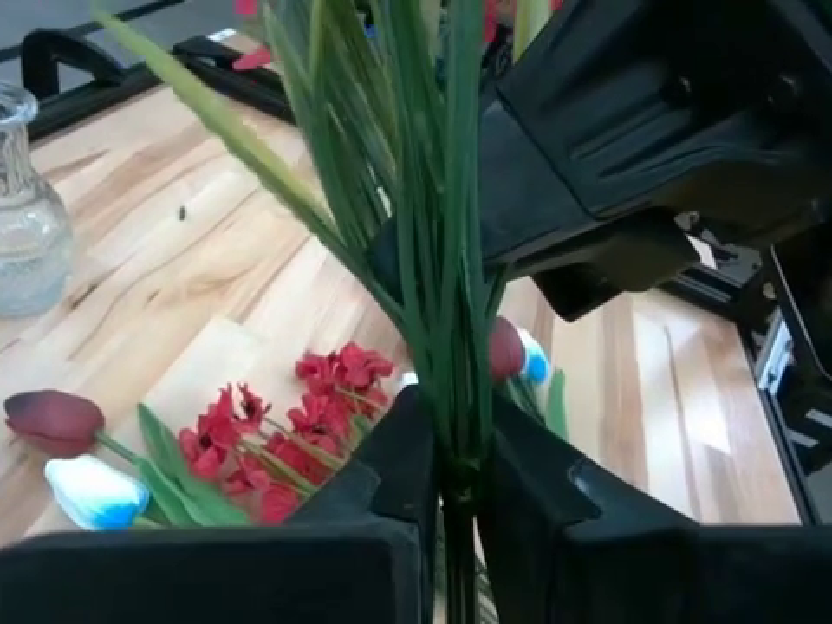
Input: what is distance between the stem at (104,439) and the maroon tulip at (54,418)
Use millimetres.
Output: They're about 31 mm apart.
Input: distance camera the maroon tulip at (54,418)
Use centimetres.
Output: It's 29.0 cm away.
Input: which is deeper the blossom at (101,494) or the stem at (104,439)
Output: I think the stem.
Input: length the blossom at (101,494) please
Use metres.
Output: It comes to about 0.049 m.
